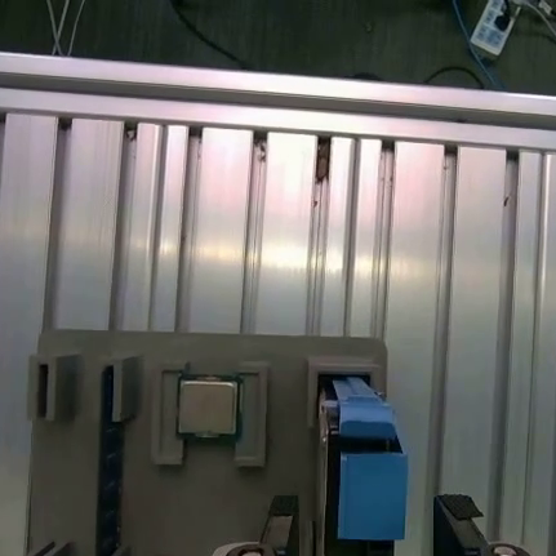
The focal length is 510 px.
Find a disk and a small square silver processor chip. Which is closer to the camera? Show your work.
Disk: pixel (360, 434), depth ≈ 15.4 cm
Small square silver processor chip: pixel (207, 405), depth ≈ 29.1 cm
Comparison: 15.4 < 29.1
Answer: disk
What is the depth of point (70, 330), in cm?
30.2
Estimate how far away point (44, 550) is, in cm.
28.9
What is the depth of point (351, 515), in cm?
15.4
